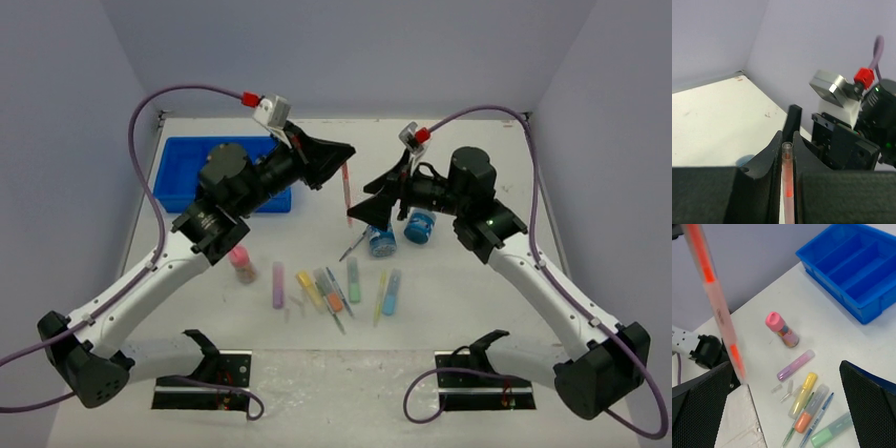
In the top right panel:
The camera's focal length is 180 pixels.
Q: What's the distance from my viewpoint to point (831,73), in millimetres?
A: 211
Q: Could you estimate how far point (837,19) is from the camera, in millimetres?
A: 634
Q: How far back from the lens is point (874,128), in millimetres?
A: 266
